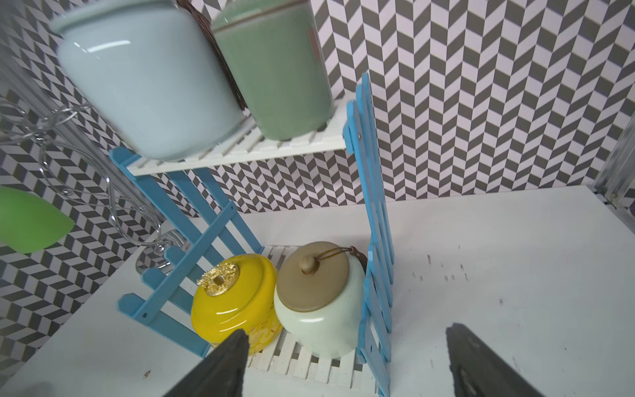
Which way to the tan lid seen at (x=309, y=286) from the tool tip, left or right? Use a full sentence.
To bring the tool in line with the tan lid seen at (x=309, y=286), nudge it left.
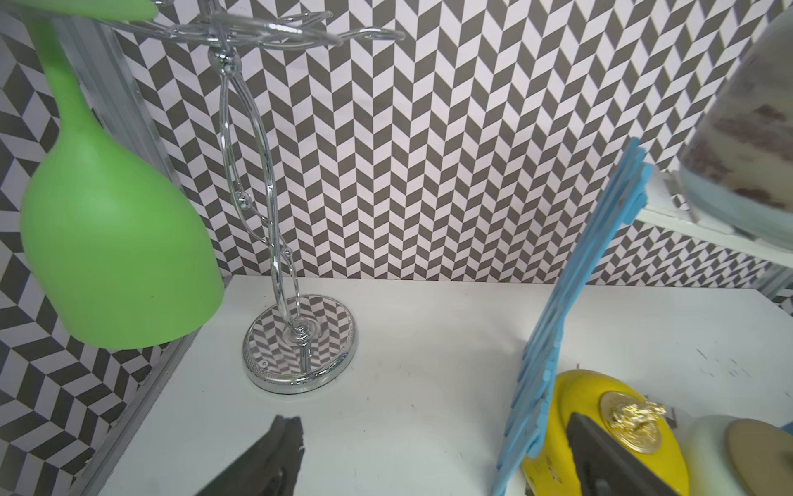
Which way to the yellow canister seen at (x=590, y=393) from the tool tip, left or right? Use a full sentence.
To bring the tool in line with the yellow canister seen at (x=590, y=393), nudge it right.
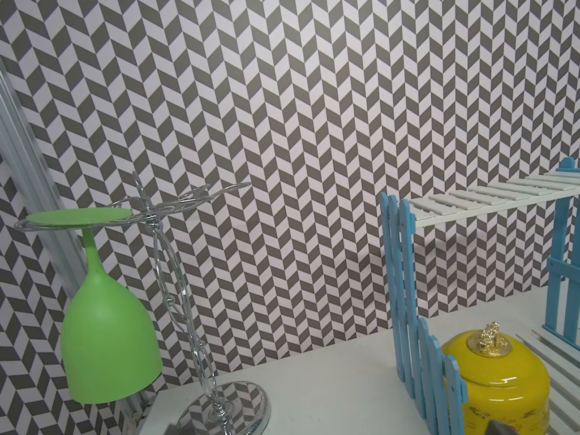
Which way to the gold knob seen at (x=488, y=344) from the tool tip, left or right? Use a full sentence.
To bring the tool in line with the gold knob seen at (x=488, y=344), nudge it right.
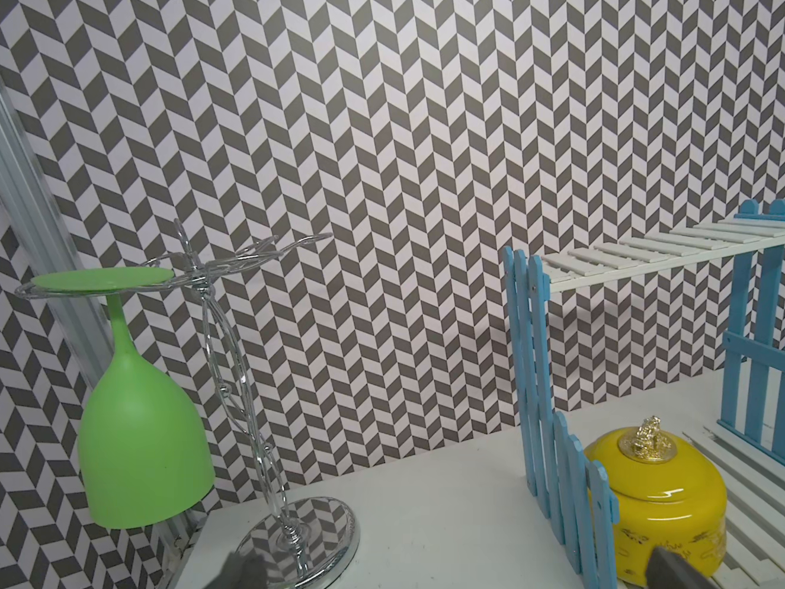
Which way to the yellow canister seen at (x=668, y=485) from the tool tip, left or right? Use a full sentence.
To bring the tool in line with the yellow canister seen at (x=668, y=485), nudge it right.
